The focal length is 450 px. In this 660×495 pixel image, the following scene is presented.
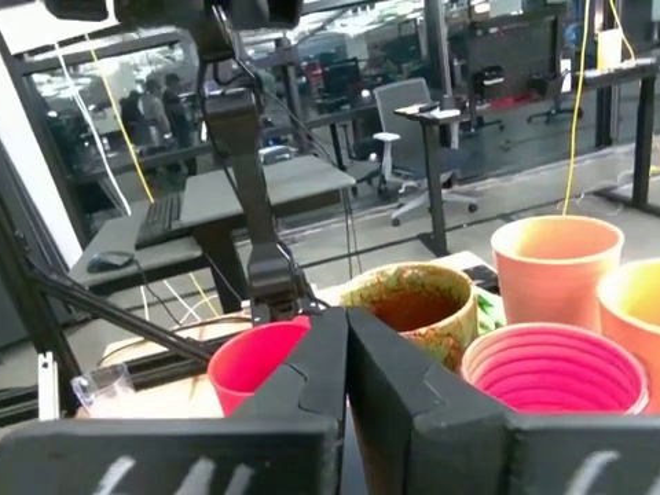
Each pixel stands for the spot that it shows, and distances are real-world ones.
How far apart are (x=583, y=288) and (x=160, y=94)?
3.776 metres

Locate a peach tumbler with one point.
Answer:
(553, 268)

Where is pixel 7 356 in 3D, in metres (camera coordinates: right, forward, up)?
(-2.050, 2.699, -0.694)

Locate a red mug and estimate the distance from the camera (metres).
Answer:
[250,365], 0.343 metres

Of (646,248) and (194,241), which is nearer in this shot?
(194,241)

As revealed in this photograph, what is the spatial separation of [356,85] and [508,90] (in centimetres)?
170.4

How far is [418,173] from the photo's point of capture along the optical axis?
3.499 m

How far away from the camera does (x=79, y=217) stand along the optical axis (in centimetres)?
354.1

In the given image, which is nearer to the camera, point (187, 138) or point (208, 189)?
point (208, 189)

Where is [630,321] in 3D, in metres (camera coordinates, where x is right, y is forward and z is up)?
(0.155, 0.237, -0.038)

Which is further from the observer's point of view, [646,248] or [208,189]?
[646,248]

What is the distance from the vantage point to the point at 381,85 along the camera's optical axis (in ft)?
12.182

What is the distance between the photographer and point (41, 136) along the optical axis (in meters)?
3.351

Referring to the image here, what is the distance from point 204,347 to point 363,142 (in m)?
3.233

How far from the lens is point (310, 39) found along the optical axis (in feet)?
11.772

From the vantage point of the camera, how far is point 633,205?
124.09 inches

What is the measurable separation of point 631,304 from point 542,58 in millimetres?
2328

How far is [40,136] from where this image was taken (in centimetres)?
335.1

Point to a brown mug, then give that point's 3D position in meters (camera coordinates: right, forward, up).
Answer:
(417, 305), at (0.068, 0.351, -0.045)

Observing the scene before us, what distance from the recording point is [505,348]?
0.887ft
